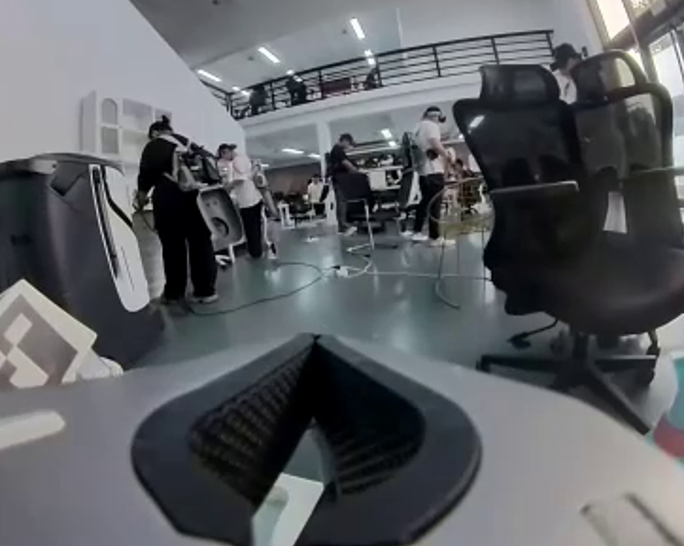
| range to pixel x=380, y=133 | 5.8 m |
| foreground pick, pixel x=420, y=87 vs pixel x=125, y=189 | Pixel x=125, y=189 |
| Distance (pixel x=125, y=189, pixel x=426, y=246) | 3.0 m |
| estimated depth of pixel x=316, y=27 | 4.8 m |
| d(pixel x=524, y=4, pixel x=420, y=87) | 2.9 m |
